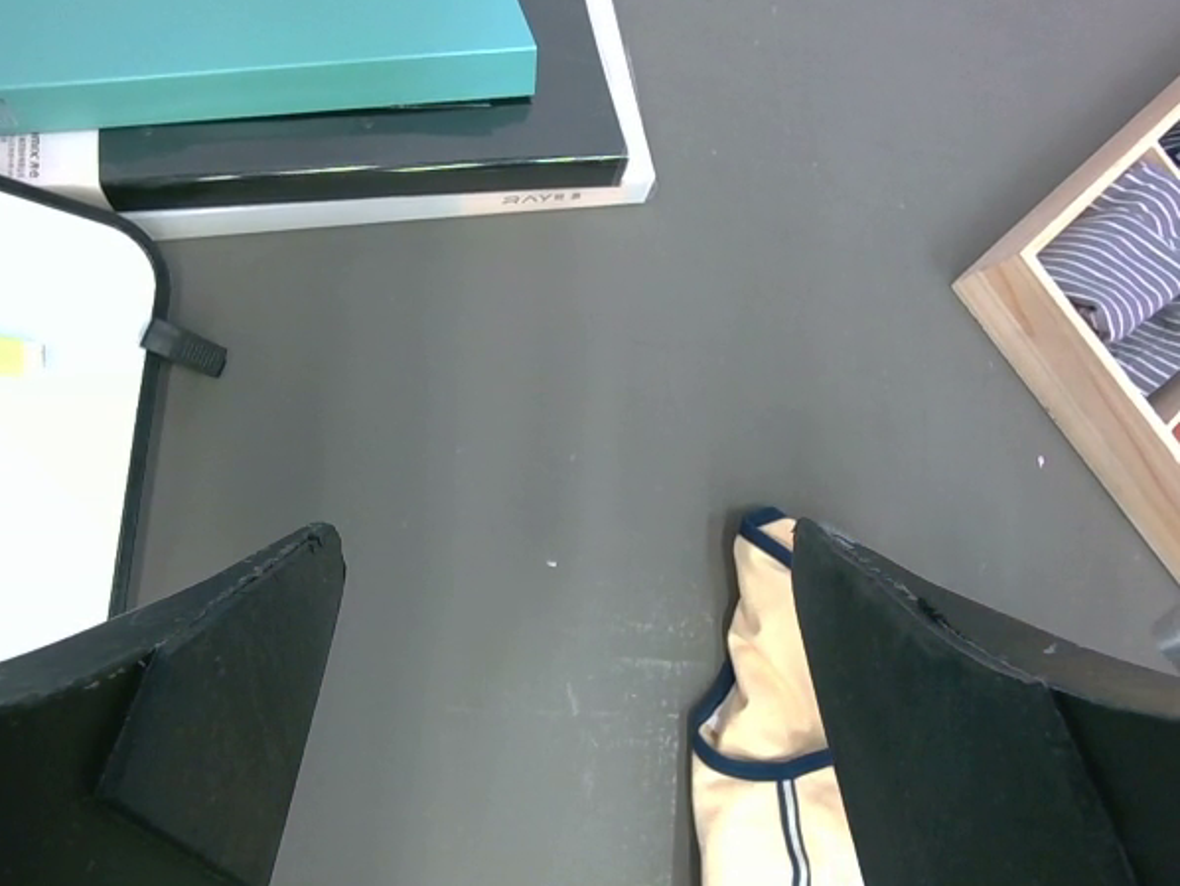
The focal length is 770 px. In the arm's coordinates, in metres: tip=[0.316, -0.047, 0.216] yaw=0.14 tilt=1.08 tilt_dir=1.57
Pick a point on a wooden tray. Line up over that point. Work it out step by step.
Wooden tray: pixel (1052, 342)
Going straight down, the gripper lands at: (460, 568)
Error right in the picture ≈ 0.295 m
Error up in the picture ≈ 0.113 m
Picture right, in the arm's axes = (cos(yaw), sin(yaw)) = (cos(0.14), sin(0.14)) = (0.990, 0.140)
Picture up, in the arm's axes = (-sin(yaw), cos(yaw)) = (-0.140, 0.990)
Move = error right · picture right + error up · picture up = 0.295 · (0.990, 0.140) + 0.113 · (-0.140, 0.990) = (0.276, 0.153) m
Goal = tip + move = (0.316, -0.047) + (0.276, 0.153) = (0.592, 0.106) m
Distance to move = √(0.276² + 0.153²) = 0.316 m
Already lined up (within 0.02 m)? 0.316 ≥ 0.02, so no
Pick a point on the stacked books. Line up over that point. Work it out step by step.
Stacked books: pixel (312, 85)
Going straight down, the gripper lands at: (460, 568)
Error right in the picture ≈ -0.069 m
Error up in the picture ≈ 0.189 m
Picture right, in the arm's axes = (cos(yaw), sin(yaw)) = (cos(0.14), sin(0.14)) = (0.990, 0.140)
Picture up, in the arm's axes = (-sin(yaw), cos(yaw)) = (-0.140, 0.990)
Move = error right · picture right + error up · picture up = -0.069 · (0.990, 0.140) + 0.189 · (-0.140, 0.990) = (-0.095, 0.177) m
Goal = tip + move = (0.316, -0.047) + (-0.095, 0.177) = (0.221, 0.130) m
Distance to move = √((-0.095)² + 0.177²) = 0.201 m
Already lined up (within 0.02 m)? 0.201 ≥ 0.02, so no
